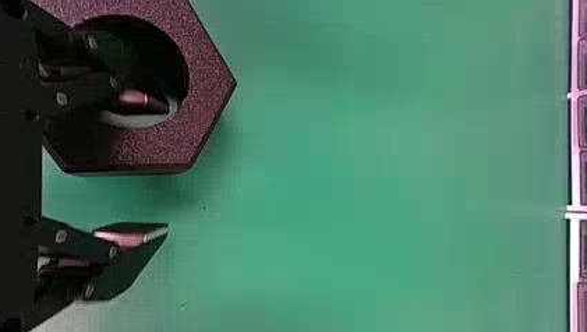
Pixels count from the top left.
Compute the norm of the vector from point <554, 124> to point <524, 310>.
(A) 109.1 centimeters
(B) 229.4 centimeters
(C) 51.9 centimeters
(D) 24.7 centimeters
D
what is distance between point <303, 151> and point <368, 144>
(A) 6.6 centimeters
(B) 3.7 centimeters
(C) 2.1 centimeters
A
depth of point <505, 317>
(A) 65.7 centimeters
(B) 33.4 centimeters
B
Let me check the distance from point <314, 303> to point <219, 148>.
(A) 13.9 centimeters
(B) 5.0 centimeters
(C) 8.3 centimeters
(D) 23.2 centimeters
A
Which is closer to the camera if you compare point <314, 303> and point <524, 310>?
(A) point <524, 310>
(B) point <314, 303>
B
